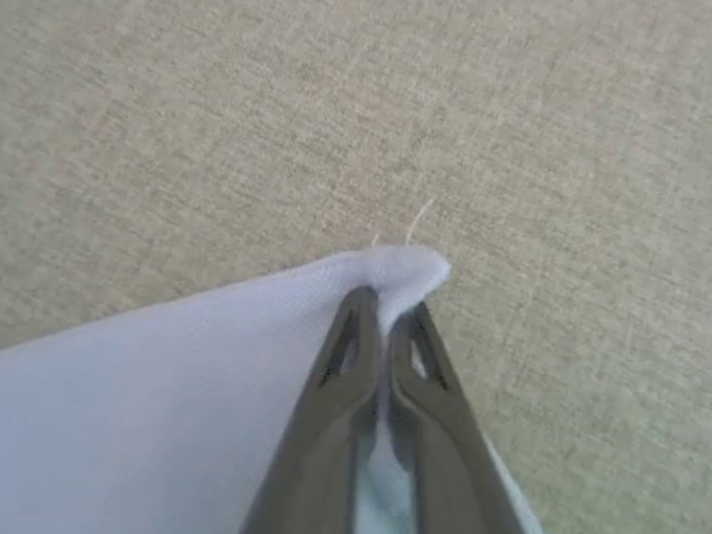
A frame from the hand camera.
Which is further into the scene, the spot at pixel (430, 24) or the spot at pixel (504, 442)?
spot at pixel (430, 24)
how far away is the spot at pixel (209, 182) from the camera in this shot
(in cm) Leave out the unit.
11.7
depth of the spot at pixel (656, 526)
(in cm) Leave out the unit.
10.4
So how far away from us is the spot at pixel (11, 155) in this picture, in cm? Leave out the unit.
11.7
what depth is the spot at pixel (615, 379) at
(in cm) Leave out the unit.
11.0
